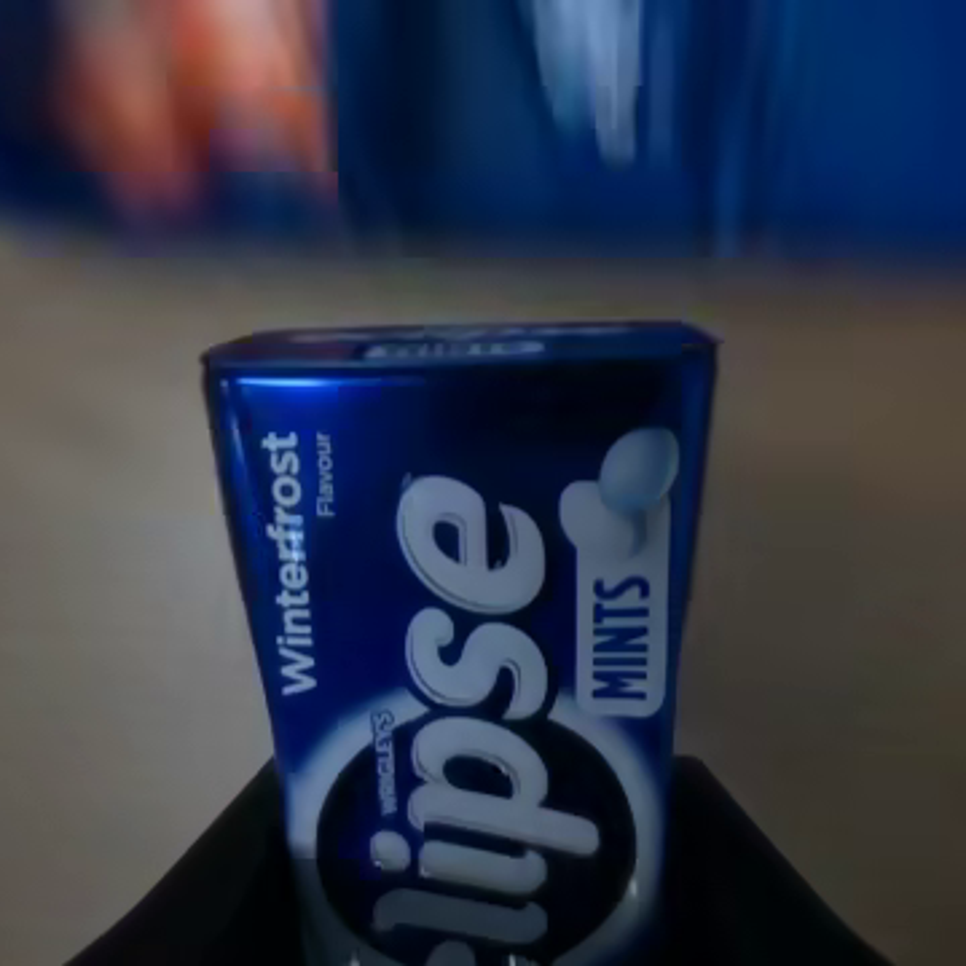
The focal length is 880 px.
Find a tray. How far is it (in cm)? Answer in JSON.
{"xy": [860, 135], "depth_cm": 24.3}
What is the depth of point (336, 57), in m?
0.238
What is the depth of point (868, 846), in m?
0.251
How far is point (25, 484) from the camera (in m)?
0.262
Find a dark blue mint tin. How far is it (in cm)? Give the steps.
Pixel: (470, 674)
Edge pixels: (258, 650), (679, 642)
Size in the image = sqrt((679 - 258)^2 + (650 - 642)^2) = 421 px
Real size: about 3.1 cm
Depth = focal length * real size / size in the image = 880 * 3.1 / 421 = 6.5 cm
